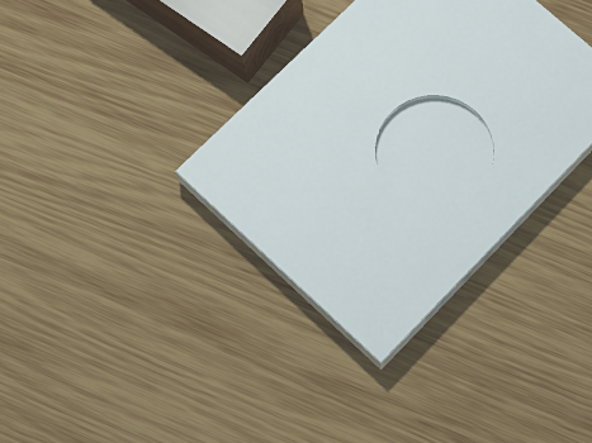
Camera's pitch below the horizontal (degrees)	73
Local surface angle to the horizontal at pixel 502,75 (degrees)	0
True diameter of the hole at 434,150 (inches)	1.9
